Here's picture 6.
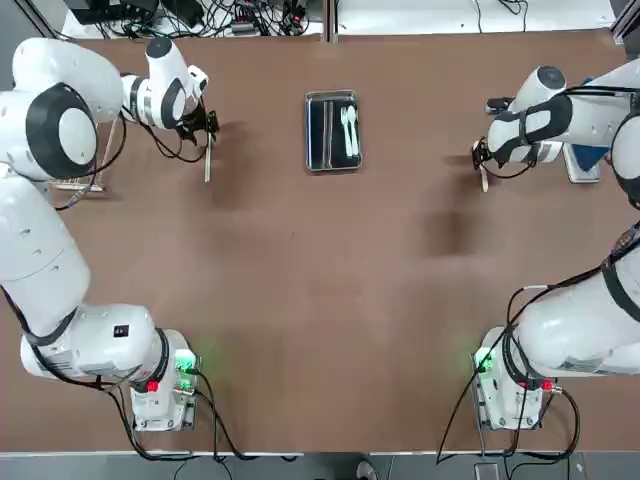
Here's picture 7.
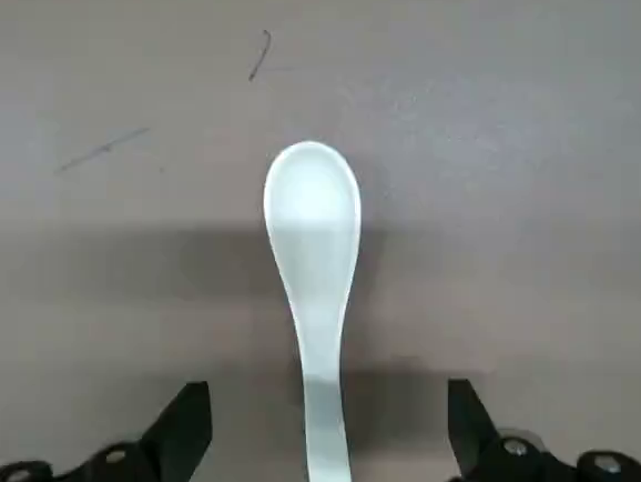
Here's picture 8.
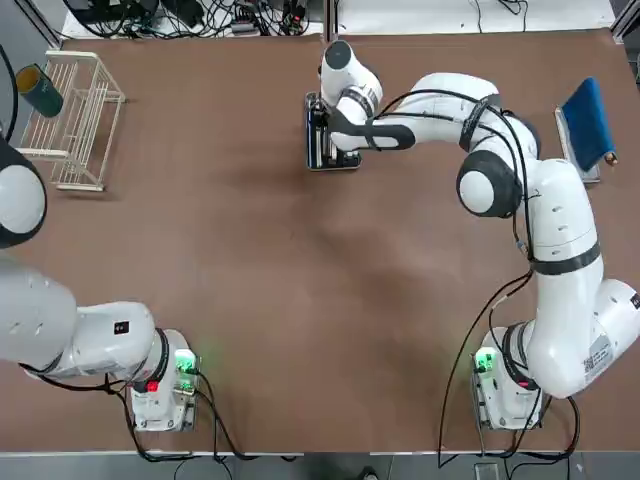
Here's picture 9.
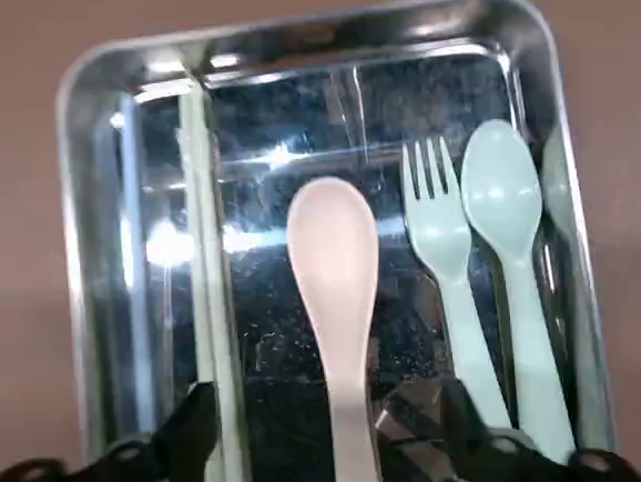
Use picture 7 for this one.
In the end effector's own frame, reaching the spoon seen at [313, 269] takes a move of 8 millimeters left, 41 millimeters up and 13 millimeters forward.
